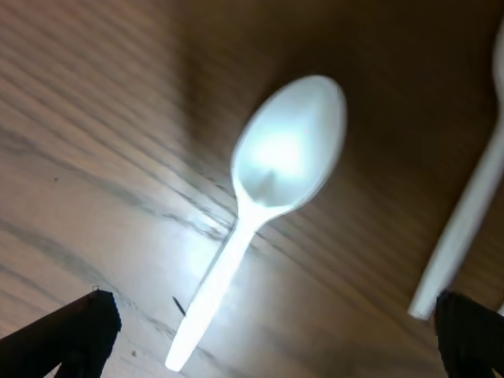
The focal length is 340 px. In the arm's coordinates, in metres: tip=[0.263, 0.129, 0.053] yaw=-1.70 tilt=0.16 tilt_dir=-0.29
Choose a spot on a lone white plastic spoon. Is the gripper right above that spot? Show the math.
Lone white plastic spoon: pixel (286, 152)
Going straight down, the gripper lands at: (266, 221)
Offset right in the picture ~ 0.008 m
Offset up in the picture ~ 0.032 m
Picture right, in the arm's axes = (cos(yaw), sin(yaw)) = (cos(-1.70), sin(-1.70)) = (-0.129, -0.992)
Picture up, in the arm's axes = (-sin(yaw), cos(yaw)) = (0.992, -0.129)
Move = offset right * picture right + offset up * picture up = 0.008 * (-0.129, -0.992) + 0.032 * (0.992, -0.129) = (0.031, -0.012) m
Target = tip + move = (0.263, 0.129) + (0.031, -0.012) = (0.294, 0.117) m
Length of the move = sqrt(0.031**2 + (-0.012)**2) = 0.033 m
Lined up (within 0.02 m)? 0.033 >= 0.02, so no
